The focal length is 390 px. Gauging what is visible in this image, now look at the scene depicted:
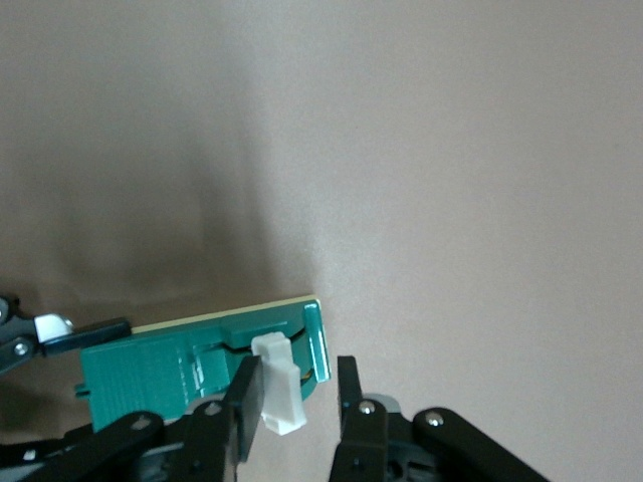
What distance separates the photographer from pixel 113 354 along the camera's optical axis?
0.188 metres

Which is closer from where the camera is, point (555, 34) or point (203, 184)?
point (203, 184)

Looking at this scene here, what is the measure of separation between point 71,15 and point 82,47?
0.056 ft

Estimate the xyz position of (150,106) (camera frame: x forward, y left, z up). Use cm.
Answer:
(21.4, 9.6, 7.5)

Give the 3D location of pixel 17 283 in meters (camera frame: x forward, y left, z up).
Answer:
(0.205, 0.163, -0.022)

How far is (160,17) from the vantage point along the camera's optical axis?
8.39 inches

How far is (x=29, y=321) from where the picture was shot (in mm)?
179

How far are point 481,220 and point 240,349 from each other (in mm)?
168

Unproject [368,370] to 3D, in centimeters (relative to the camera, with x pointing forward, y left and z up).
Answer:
(23.9, -2.7, -7.9)

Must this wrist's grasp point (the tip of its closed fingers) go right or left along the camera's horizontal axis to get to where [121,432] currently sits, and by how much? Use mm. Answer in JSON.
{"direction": "left", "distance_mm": 45}

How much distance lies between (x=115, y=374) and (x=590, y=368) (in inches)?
11.65

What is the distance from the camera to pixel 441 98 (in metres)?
0.241

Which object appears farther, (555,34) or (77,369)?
(555,34)

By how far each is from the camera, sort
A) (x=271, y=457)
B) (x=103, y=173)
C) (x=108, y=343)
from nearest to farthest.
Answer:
(x=108, y=343), (x=103, y=173), (x=271, y=457)

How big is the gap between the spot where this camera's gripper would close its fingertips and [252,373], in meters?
0.026

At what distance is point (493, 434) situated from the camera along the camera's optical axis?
0.835 ft

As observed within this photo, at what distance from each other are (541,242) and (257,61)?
0.212 metres

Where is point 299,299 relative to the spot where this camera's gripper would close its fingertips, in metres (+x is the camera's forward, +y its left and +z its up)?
(0.060, 0.003, 0.027)

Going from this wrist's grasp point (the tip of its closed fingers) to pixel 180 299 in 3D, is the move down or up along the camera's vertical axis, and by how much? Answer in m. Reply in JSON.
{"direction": "up", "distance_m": 0.027}

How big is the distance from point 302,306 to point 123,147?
0.132m

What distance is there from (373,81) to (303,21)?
0.175ft

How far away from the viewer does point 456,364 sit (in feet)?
0.816

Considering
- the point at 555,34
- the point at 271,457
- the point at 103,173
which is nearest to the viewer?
the point at 103,173

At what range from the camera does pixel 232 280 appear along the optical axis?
22.4cm

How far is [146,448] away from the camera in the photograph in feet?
0.343

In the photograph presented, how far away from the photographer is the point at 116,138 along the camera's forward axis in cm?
21.1
